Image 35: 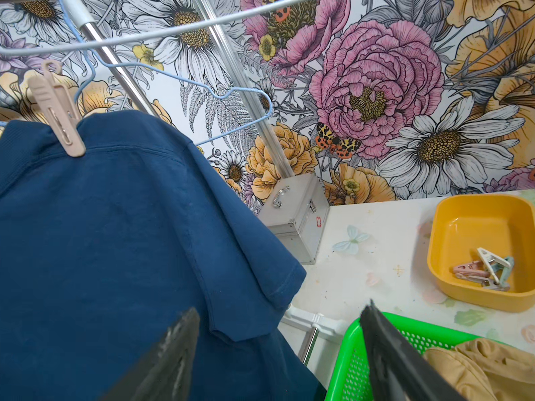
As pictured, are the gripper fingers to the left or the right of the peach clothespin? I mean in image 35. right
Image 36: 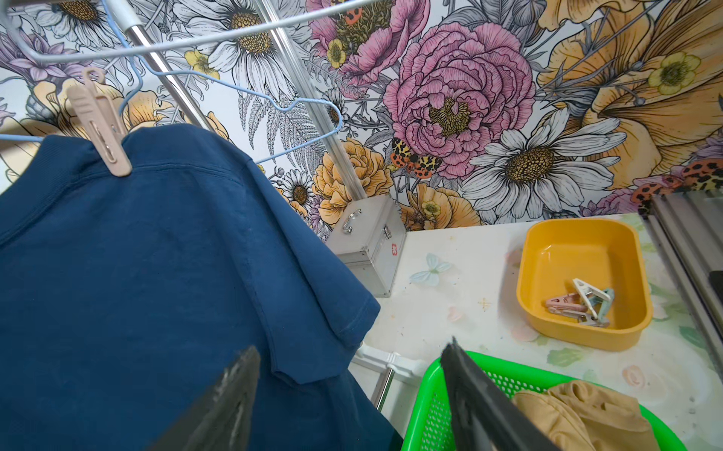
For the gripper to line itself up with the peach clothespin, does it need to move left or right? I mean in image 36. left
